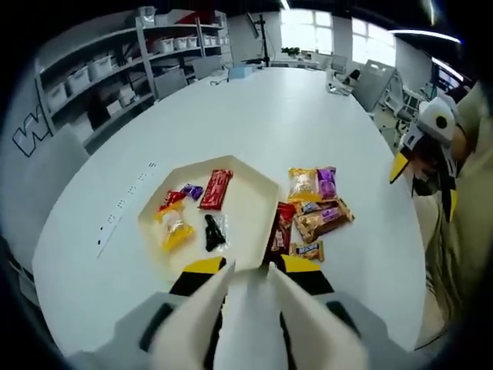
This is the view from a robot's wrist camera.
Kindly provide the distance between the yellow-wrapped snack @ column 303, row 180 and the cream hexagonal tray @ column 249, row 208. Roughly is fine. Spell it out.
Nine centimetres.
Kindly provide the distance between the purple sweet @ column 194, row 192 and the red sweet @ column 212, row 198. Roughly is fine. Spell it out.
Four centimetres.
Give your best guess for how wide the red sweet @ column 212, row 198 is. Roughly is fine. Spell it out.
Three centimetres.
